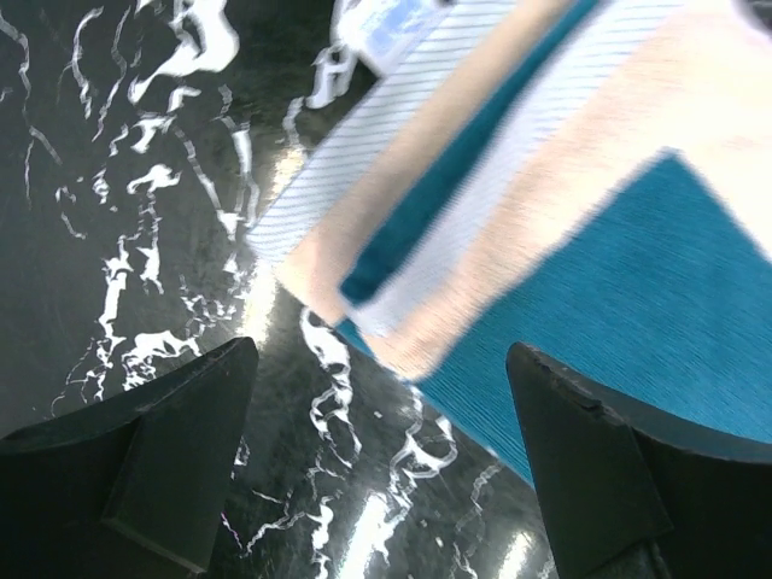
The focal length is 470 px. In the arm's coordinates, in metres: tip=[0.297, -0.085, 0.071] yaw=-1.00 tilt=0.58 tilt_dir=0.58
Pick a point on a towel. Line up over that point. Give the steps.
Towel: pixel (567, 204)
Where the gripper would land: (383, 323)
Offset right in the image ~ 0.069 m
Offset up in the image ~ 0.043 m
Image right, in the arm's axes = (cos(yaw), sin(yaw)) = (cos(-1.00), sin(-1.00)) = (0.540, -0.841)
Image up, in the arm's axes = (-sin(yaw), cos(yaw)) = (0.841, 0.540)
Move = offset right * image right + offset up * image up = 0.069 * (0.540, -0.841) + 0.043 * (0.841, 0.540) = (0.073, -0.035) m
Target = tip + move = (0.297, -0.085) + (0.073, -0.035) = (0.370, -0.120) m
Distance to move = sqrt(0.073**2 + (-0.035)**2) = 0.081 m
Already lined up (within 0.02 m)? 0.081 >= 0.02, so no
